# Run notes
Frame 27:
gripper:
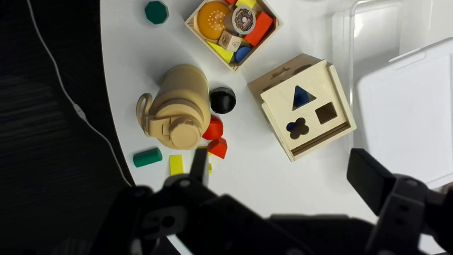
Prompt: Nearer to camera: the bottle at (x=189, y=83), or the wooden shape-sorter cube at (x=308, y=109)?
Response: bottle

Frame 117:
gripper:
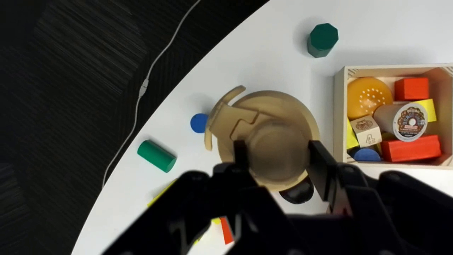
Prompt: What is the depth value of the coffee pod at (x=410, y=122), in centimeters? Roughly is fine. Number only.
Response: 33

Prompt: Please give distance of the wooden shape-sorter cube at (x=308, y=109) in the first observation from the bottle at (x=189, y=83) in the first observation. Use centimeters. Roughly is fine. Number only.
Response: 23

